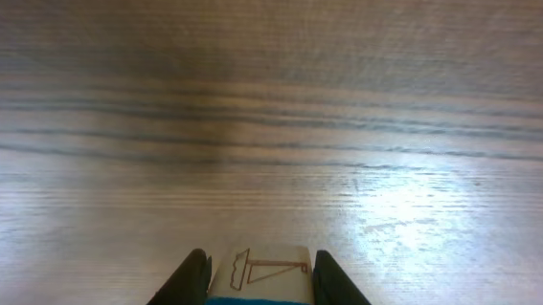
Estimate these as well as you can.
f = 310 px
How big is the depth gap between the spot at 442,174 and the spot at 289,64 in meters?
0.027 m
When you look at this picture and think about how far things are from the camera, which would you say is nearer, the spot at 66,109 or the spot at 258,299?
The spot at 258,299
How far off is the spot at 225,52 from whoever took this picture in meters?
0.125 m
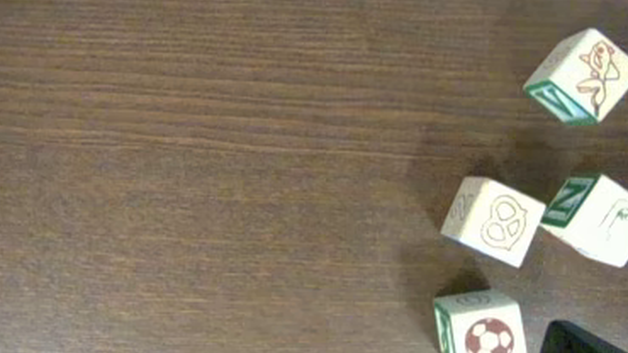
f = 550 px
How far off is the spot at 150,292 from whoever took this picture in meters?
0.270 m
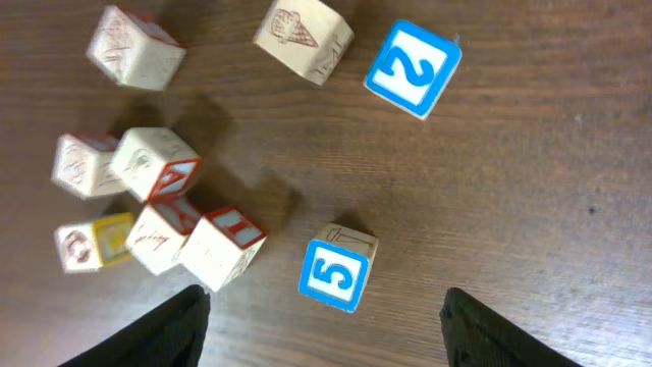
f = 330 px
How far off is the spot at 26,258 from whoever took this picture in meters?
0.272 m
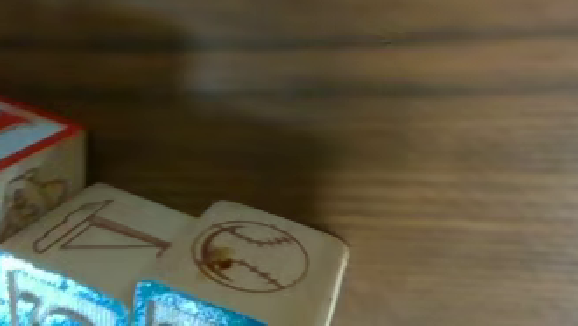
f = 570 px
How far off is the spot at 98,316 from whoever took this picture in meters?
0.095 m
